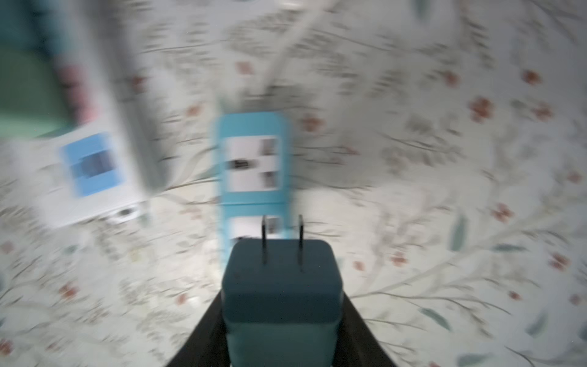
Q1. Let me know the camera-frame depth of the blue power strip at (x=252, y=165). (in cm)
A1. 13.6 cm, roughly.

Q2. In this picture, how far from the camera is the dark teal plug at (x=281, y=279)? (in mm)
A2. The camera is 65 mm from the dark teal plug at (x=281, y=279).

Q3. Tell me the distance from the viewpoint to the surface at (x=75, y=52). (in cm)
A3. Roughly 13.0 cm.

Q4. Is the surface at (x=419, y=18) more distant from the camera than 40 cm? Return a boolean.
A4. false

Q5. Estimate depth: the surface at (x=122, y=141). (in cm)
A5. Approximately 13.7 cm.

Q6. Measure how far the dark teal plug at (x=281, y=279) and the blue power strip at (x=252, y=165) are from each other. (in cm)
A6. Roughly 8.3 cm.

